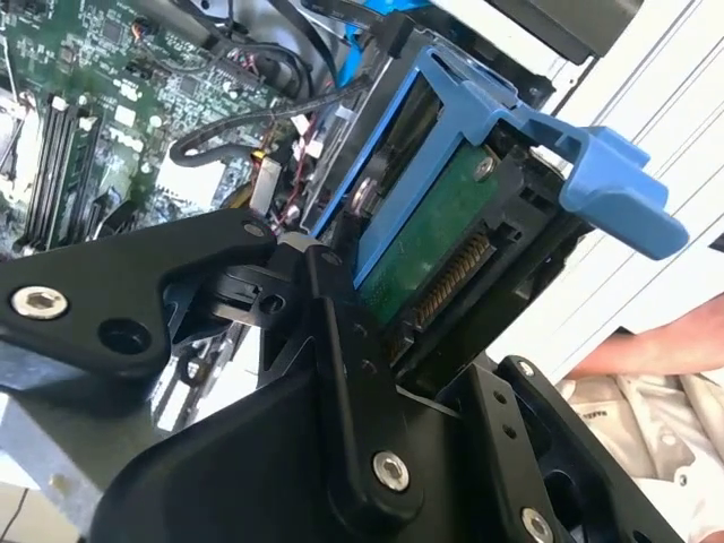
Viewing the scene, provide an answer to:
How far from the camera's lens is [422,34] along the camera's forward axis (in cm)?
19.0

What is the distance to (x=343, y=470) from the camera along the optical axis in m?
0.063

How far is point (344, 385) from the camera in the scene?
76 mm

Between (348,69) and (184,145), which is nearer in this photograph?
(184,145)

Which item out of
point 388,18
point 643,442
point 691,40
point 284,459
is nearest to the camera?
point 284,459

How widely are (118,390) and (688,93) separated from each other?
421 millimetres

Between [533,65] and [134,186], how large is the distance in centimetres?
32.3

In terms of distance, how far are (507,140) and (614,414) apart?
2.110 feet

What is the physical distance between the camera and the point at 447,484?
0.078 metres

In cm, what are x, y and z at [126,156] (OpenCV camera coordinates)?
(-19.0, -9.2, 36.1)

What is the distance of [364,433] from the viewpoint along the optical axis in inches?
2.70

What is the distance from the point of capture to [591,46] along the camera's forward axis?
181 mm

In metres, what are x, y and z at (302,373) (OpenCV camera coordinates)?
(-0.011, 0.020, 0.084)

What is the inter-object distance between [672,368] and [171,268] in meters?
0.697

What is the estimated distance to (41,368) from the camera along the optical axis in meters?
0.060

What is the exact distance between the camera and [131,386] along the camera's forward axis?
0.211 ft

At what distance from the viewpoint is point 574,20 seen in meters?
0.177

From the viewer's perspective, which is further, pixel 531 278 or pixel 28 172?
pixel 28 172

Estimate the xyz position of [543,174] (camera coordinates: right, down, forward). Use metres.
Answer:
(0.036, -0.018, 0.087)

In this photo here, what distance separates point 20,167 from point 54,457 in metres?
0.402

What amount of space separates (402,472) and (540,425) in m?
0.055

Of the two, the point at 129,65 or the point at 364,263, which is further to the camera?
the point at 129,65

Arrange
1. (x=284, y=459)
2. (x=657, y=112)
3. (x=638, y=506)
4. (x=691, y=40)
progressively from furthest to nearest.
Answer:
1. (x=657, y=112)
2. (x=691, y=40)
3. (x=638, y=506)
4. (x=284, y=459)
